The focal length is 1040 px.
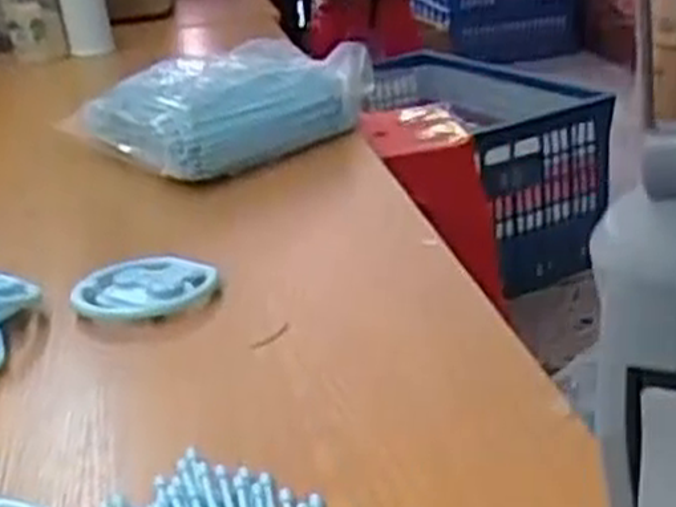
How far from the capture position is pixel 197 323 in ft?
2.488

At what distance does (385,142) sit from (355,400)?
1381mm

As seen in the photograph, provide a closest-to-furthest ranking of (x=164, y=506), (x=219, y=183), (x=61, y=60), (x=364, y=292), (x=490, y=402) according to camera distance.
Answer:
(x=164, y=506)
(x=490, y=402)
(x=364, y=292)
(x=219, y=183)
(x=61, y=60)

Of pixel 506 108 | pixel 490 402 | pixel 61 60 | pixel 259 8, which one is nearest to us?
pixel 490 402

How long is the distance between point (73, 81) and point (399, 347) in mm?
1161

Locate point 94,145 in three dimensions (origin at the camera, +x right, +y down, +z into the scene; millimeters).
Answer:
(-252, -113, 1149)

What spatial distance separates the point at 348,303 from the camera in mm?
745

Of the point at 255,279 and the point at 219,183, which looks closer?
the point at 255,279

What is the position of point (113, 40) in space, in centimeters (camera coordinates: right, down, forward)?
(-35.9, -34.6, 177.7)

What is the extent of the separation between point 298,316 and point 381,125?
125.8cm

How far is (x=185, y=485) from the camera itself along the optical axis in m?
0.540

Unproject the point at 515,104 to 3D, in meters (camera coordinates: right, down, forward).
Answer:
(0.448, -0.375, 2.601)

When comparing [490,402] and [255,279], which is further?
[255,279]

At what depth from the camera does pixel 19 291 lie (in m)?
0.781

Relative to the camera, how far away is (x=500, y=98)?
2.704m

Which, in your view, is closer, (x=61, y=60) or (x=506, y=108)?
(x=61, y=60)

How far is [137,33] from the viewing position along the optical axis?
73.36 inches

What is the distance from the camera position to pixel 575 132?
239.2 cm

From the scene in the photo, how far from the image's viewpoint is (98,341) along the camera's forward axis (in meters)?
0.749

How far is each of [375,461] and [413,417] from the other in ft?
0.147

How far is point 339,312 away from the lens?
73.4 cm

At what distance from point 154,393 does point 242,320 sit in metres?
0.104

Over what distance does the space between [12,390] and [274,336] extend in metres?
0.167
